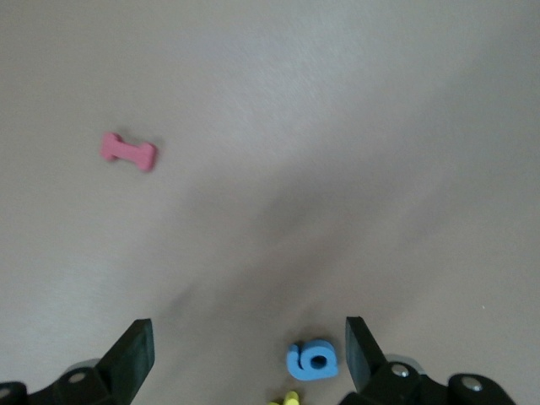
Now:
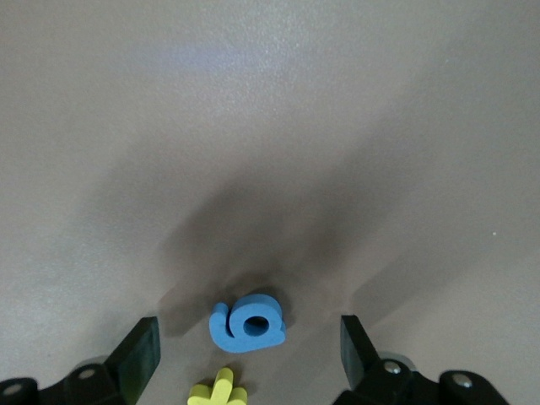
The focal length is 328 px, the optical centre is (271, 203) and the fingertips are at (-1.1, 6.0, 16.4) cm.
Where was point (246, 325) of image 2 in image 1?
[312, 361]
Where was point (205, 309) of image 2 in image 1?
[283, 348]
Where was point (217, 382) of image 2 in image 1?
[288, 401]
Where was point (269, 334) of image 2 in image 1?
[327, 368]
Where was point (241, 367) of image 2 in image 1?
[304, 391]
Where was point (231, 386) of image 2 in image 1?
[298, 403]
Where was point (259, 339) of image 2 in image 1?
[320, 372]
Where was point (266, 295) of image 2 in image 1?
[325, 341]
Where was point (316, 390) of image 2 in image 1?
out of view
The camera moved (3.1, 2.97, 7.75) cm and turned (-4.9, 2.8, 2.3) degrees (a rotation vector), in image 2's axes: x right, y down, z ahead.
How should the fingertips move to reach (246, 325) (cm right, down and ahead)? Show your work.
Same point in image 1: (312, 361)
Lens distortion: small
Corrected for the turn = (312, 361) rotated by (4.9, -2.8, -2.3) degrees = (300, 326)
Disparity in x = 300 - 246 = 54 px
Pixels from centre = 300 - 271 = 29 px
Depth = (focal length * move right - pixels from centre * move ahead) / disparity = (328 * 3.1 - 29 * 7.75) / 54 = (1016.8 - 224.75) / 54 = 792.05 / 54 = 14.7 cm
Right of the camera = (x - centre x) * depth / focal length = (246 - 271) * 14.7 / 328 = -1.1 cm
Down from the camera = (y - centre y) * depth / focal length = (325 - 203) * 14.7 / 328 = 5.5 cm
Offset = (right, down, depth) - fingertips = (-1.1, 5.5, 14.7) - (-1.1, 6.0, 16.4) = (0.0, -0.5, -1.7) cm
Between the fingers? yes
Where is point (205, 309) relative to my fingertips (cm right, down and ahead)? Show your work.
Same point in image 1: (283, 348)
Lens distortion: small
Corrected for the turn = (283, 348) rotated by (4.9, -2.8, -2.3) degrees = (272, 315)
Disparity in x = 272 - 205 = 67 px
Pixels from centre = 272 - 271 = 1 px
Depth = (focal length * move right - pixels from centre * move ahead) / disparity = (328 * 3.1 - 1 * 7.75) / 67 = (1016.8 - 7.75) / 67 = 1009.05 / 67 = 15.1 cm
Right of the camera = (x - centre x) * depth / focal length = (205 - 271) * 15.1 / 328 = -3.0 cm
Down from the camera = (y - centre y) * depth / focal length = (309 - 203) * 15.1 / 328 = 4.9 cm
Offset = (right, down, depth) - fingertips = (-3.0, 4.9, 15.1) - (-1.1, 6.0, 16.4) = (-1.9, -1.1, -1.3) cm
Between the fingers? maybe
